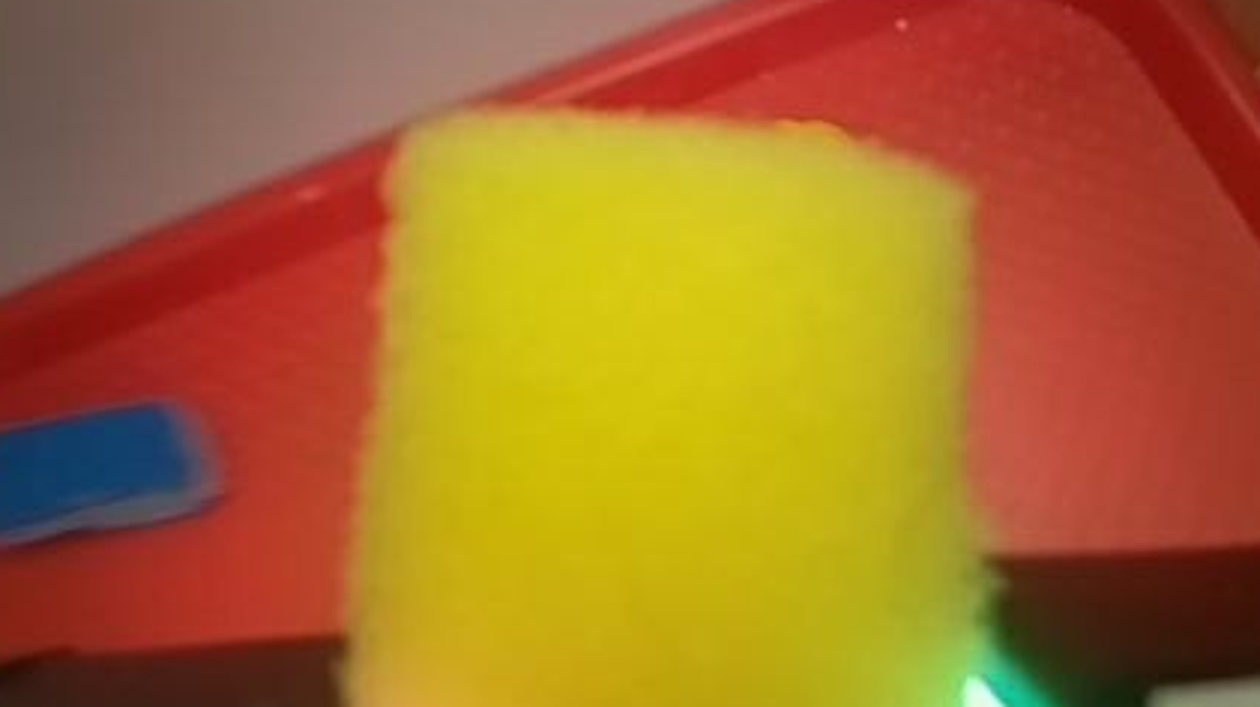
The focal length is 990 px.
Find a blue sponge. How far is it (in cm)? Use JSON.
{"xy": [79, 471], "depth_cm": 25.1}
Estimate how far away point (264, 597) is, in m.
0.246
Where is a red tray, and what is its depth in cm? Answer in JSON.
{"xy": [1147, 295], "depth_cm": 24.9}
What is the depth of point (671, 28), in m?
0.273
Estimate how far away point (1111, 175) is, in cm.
26.0
